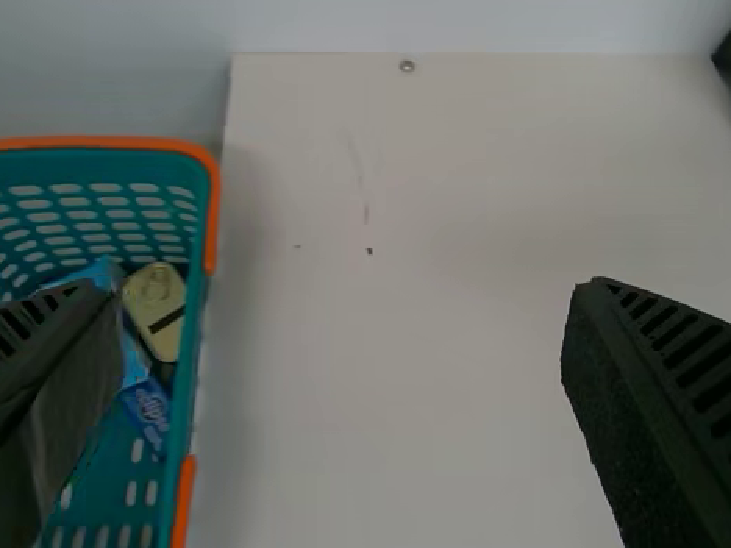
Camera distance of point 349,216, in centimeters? 51.0 centimeters.
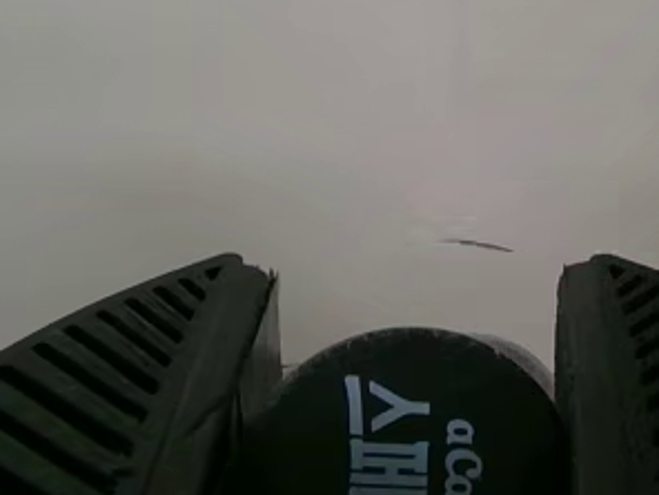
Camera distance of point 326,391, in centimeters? 10.2 centimeters.
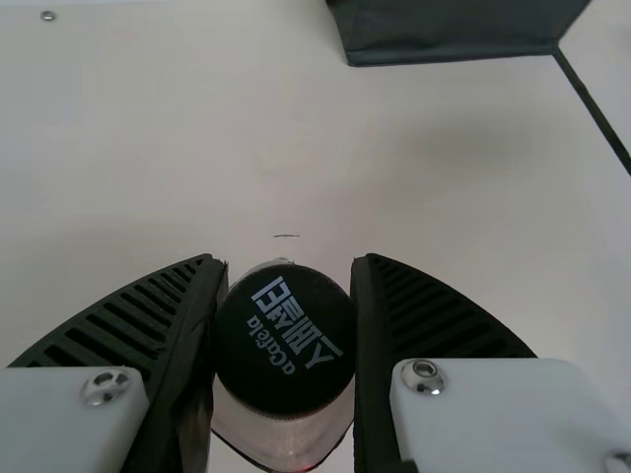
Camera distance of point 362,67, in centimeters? 44.5 centimeters.
